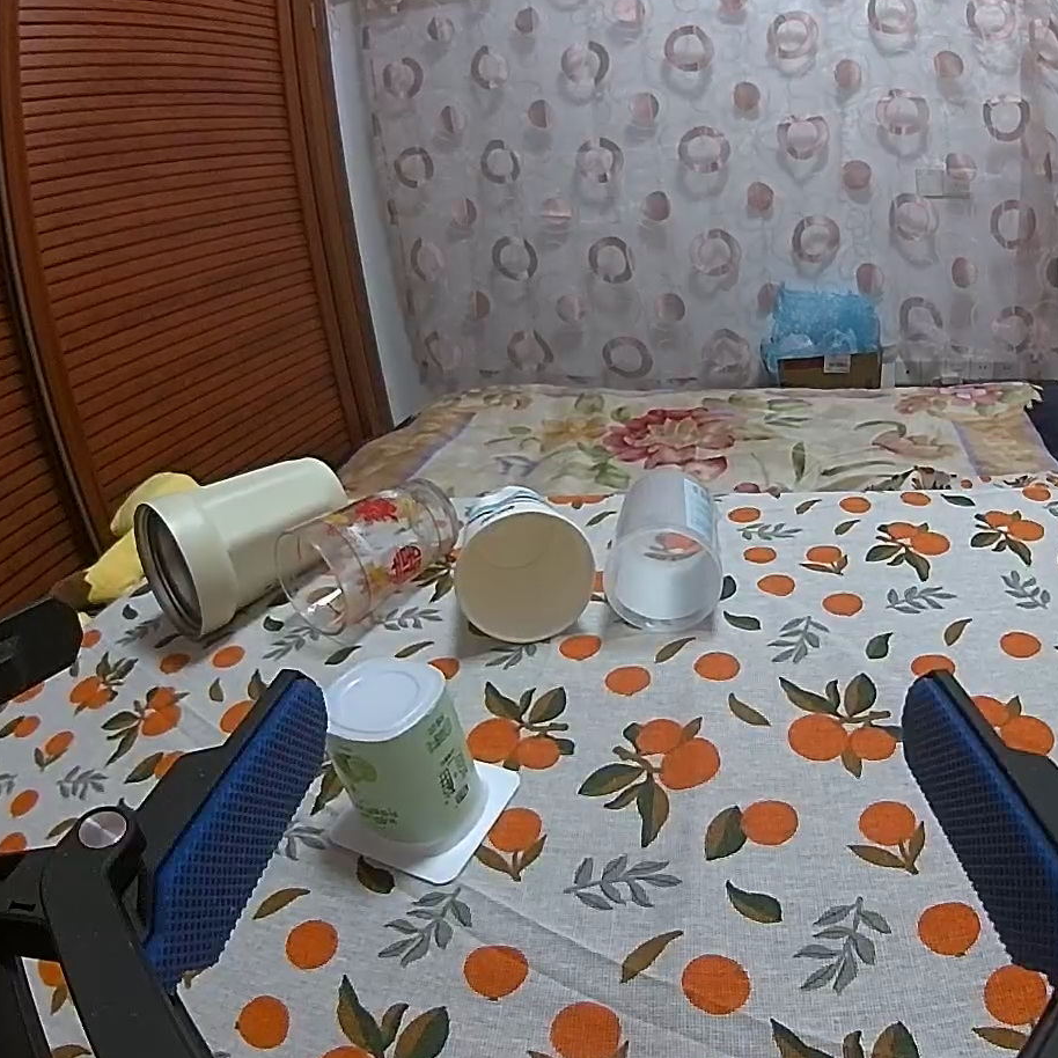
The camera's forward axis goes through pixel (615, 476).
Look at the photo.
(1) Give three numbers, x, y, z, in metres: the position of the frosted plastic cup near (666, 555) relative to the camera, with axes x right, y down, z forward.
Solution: (0.025, 0.035, 0.340)
